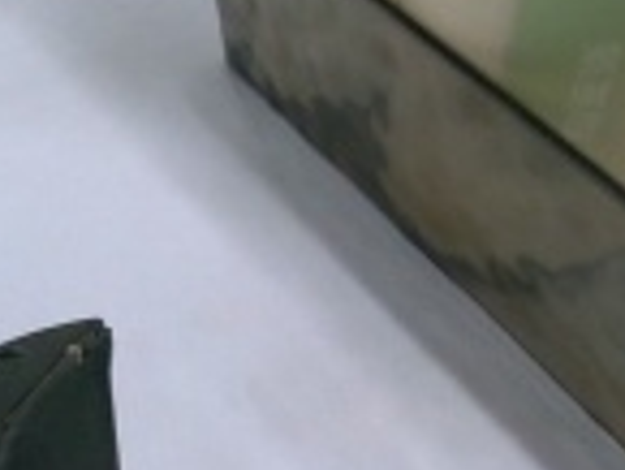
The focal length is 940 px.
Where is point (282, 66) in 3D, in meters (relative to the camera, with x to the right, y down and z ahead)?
(-0.008, -0.048, 0.277)

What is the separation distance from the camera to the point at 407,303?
25.3cm

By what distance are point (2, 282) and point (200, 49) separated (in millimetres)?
104

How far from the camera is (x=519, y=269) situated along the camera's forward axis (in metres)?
0.222

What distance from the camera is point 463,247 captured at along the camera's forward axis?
241 mm

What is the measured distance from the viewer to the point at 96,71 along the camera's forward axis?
314 millimetres

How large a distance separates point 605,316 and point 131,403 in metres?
0.119

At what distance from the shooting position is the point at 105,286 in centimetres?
26.2

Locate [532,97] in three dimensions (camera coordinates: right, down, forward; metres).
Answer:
(0.047, -0.029, 0.200)

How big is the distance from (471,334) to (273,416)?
5.7 centimetres

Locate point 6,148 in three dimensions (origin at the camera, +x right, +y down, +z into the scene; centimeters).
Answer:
(-9.1, -2.5, 29.5)

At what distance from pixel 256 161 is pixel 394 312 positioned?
68mm

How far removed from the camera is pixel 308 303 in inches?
10.04

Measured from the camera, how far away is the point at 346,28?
0.763 feet

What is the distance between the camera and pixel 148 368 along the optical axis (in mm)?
245

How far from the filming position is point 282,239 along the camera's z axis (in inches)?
10.59

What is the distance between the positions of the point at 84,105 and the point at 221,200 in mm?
60
